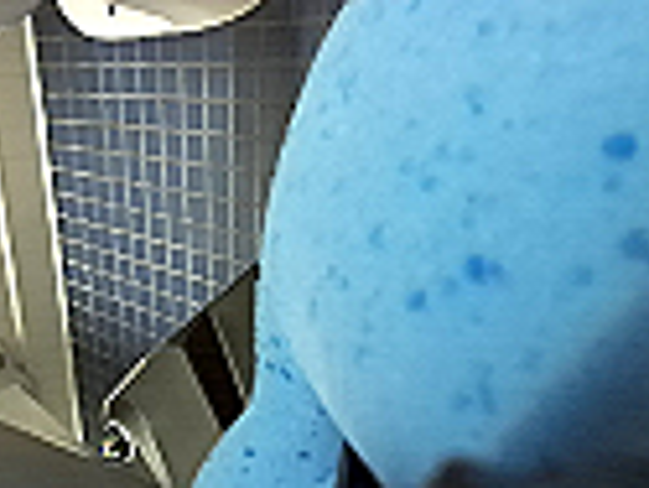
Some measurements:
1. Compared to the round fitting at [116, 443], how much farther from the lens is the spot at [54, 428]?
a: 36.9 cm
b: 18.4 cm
a: 36.9 cm
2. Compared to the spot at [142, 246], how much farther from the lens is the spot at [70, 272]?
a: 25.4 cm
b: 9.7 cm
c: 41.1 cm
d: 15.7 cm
d: 15.7 cm
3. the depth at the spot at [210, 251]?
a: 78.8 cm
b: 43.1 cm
a: 78.8 cm
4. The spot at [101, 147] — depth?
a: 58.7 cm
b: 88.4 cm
b: 88.4 cm
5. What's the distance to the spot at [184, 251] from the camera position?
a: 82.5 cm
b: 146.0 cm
a: 82.5 cm
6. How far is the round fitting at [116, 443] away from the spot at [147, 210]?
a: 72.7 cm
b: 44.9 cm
b: 44.9 cm
